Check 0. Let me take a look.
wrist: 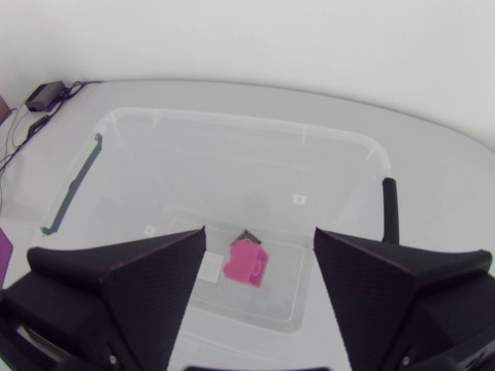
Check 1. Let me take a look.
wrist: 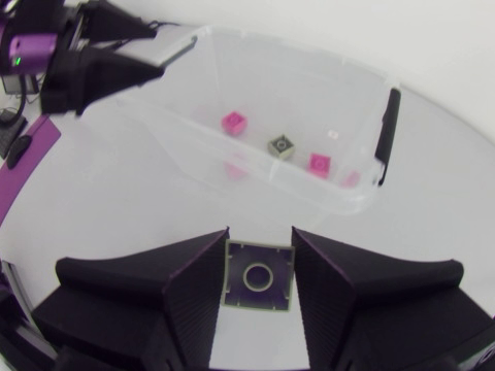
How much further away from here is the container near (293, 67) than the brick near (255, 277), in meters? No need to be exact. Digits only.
0.18

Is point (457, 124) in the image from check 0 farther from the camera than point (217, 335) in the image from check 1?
Yep

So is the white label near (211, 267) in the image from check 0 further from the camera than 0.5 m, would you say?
Nope

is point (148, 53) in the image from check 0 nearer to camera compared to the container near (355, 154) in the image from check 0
Nope

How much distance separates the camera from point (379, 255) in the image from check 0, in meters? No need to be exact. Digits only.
0.06

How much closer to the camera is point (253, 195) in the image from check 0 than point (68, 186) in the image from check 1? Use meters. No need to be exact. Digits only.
0.12

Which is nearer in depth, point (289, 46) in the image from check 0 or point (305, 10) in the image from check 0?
point (305, 10) in the image from check 0

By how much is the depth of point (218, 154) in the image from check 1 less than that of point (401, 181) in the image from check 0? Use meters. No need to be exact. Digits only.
0.16

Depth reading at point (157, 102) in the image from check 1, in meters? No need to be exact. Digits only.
0.29

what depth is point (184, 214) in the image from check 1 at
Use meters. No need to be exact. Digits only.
0.34

